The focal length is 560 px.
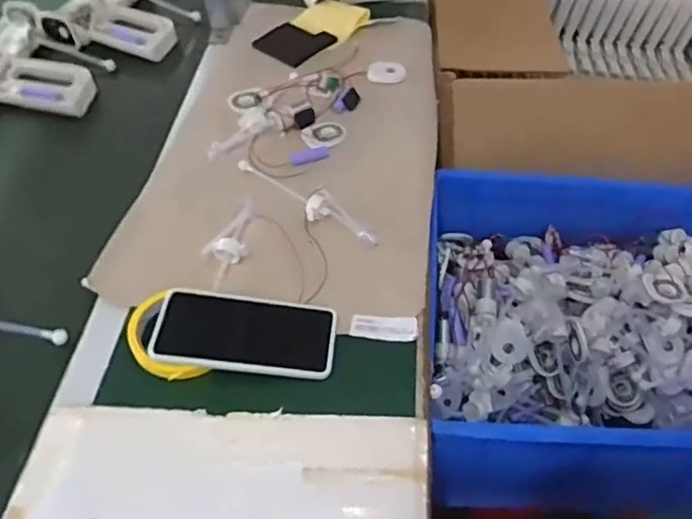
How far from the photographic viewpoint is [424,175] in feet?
2.371

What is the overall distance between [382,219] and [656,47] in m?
0.927

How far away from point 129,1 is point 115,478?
84.0 centimetres

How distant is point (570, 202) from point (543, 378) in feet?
0.886

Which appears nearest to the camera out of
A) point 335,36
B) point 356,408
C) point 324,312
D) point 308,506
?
point 308,506

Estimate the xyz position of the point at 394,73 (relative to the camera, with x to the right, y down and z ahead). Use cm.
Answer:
(7.6, -27.9, 86.8)

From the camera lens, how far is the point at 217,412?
0.532 metres

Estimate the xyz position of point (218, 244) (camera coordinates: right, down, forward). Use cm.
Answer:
(-13.4, -1.5, 63.8)

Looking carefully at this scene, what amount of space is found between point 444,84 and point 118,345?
61.9 centimetres

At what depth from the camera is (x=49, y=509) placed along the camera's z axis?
48.3 centimetres

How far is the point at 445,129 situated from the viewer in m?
0.899

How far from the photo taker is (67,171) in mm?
786

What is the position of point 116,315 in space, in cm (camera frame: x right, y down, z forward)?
(-22.9, 5.9, 61.0)

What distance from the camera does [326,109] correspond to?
0.831 m

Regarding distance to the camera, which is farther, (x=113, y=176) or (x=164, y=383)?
(x=113, y=176)

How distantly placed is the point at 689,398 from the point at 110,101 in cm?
90.6

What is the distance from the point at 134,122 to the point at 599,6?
97.1cm

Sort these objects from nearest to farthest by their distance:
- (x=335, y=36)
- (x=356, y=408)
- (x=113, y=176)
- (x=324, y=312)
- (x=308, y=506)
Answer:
(x=308, y=506) → (x=356, y=408) → (x=324, y=312) → (x=113, y=176) → (x=335, y=36)

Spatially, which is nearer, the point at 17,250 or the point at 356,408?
the point at 356,408

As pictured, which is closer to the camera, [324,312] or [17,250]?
[324,312]

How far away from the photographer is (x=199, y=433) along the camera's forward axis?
0.517m

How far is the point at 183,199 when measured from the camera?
2.314ft

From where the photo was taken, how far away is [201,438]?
513 mm
